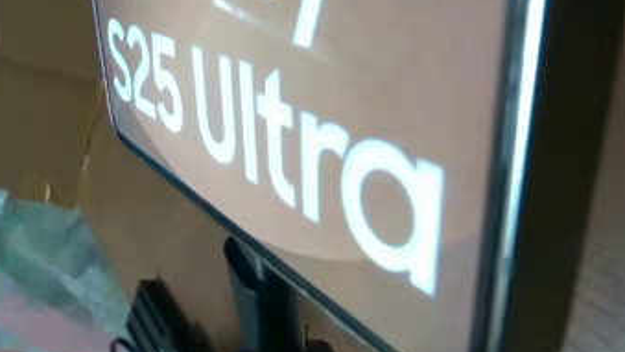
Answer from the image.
Along the camera's viewing axis, the spot at (x=8, y=133) is 844 mm out.
The segment joining the spot at (x=587, y=341) and the spot at (x=8, y=133) has a length of 814 mm.
From where the picture was taken, the spot at (x=102, y=196) is about 830 mm away.
In the comparison between the spot at (x=0, y=341) and the spot at (x=587, y=341), the closer to the camera is the spot at (x=587, y=341).
In this image, the depth of the spot at (x=157, y=305) is roughly 600 mm.
